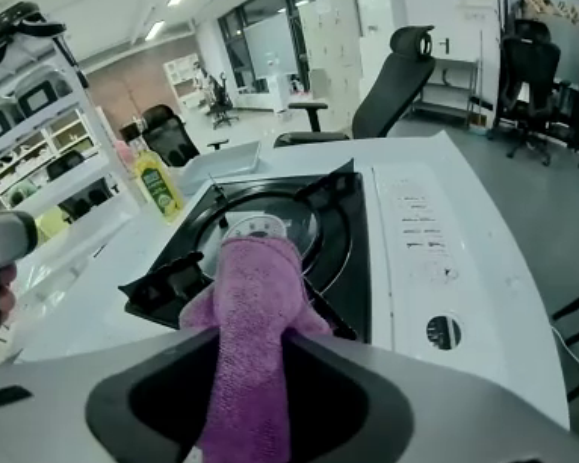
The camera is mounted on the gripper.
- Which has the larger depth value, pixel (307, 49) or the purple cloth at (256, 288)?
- Pixel (307, 49)
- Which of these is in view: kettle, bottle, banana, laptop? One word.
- bottle
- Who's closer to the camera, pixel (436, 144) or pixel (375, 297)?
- Pixel (375, 297)
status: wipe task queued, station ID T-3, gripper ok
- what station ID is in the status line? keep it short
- T-3
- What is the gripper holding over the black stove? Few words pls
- a purple cloth
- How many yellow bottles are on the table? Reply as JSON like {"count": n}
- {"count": 1}
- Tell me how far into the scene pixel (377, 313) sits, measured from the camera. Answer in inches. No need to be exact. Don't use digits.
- Six inches
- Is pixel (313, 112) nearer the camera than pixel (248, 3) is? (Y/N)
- Y
